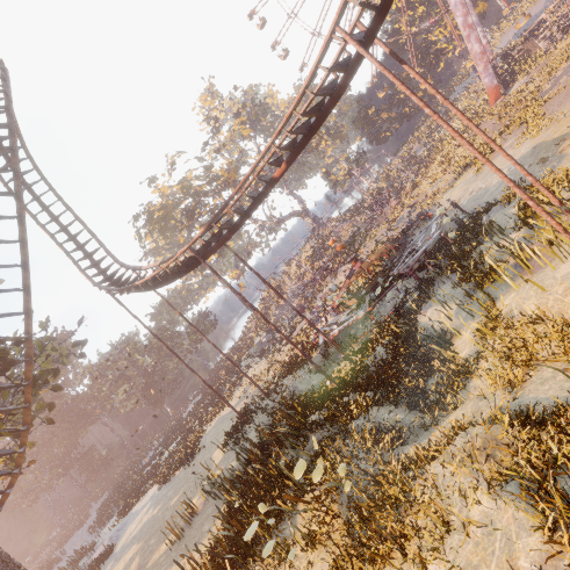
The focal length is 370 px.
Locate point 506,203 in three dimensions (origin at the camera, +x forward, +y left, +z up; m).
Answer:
(18.83, -10.61, 3.96)

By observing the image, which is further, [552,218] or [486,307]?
[486,307]

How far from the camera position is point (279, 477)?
41.5 feet

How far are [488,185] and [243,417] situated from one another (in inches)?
805

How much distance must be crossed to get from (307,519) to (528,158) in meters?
21.4

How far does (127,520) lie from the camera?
30.1m

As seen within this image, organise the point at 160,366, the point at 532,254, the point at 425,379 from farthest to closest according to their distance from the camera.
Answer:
the point at 160,366
the point at 425,379
the point at 532,254

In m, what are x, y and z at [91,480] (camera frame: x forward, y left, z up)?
(65.31, 35.18, -35.10)

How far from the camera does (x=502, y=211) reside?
61.2 ft

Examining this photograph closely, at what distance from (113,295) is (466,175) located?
2698 centimetres

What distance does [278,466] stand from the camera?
12926 mm

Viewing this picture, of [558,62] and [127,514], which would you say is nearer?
[127,514]

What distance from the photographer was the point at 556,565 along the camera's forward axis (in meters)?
4.80

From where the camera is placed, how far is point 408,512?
7192 millimetres

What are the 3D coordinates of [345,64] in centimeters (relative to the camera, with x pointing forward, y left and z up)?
(1236, -195, 736)

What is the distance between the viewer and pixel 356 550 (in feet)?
25.1

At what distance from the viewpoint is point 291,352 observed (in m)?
30.8

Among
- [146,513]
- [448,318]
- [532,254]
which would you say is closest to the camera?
[532,254]

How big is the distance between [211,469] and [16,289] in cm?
1493

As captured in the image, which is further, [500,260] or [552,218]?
[500,260]

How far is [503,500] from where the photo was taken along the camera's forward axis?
5697 mm

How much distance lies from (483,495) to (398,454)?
107 inches

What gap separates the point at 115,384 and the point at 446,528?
68286 mm
